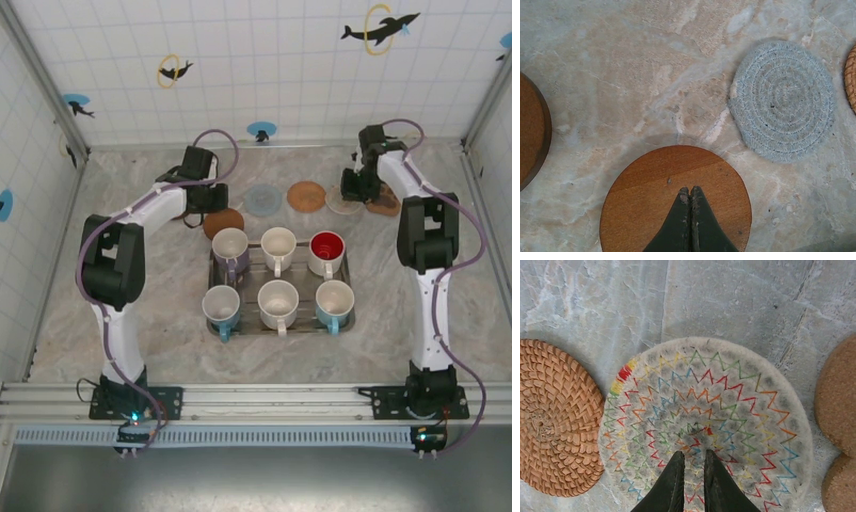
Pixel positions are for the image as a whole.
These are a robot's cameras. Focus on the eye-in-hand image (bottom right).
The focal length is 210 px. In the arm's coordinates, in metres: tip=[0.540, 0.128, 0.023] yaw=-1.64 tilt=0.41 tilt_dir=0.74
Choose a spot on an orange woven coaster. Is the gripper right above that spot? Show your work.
Orange woven coaster: at (556, 417)
Where the gripper would land: (696, 457)
Offset right in the image ≈ -0.090 m
Offset up in the image ≈ 0.010 m
Image right, in the arm's axes = (cos(yaw), sin(yaw)) = (cos(-1.64), sin(-1.64)) = (-0.069, -0.998)
Image up, in the arm's axes = (-sin(yaw), cos(yaw)) = (0.998, -0.069)
Move = offset right · image right + offset up · image up = -0.090 · (-0.069, -0.998) + 0.010 · (0.998, -0.069) = (0.016, 0.089) m
Goal = tip + move = (0.540, 0.128) + (0.016, 0.089) = (0.556, 0.217) m
Length of the move = √(0.016² + 0.089²) = 0.090 m
Lined up (within 0.02 m)? 0.090 ≥ 0.02, so no
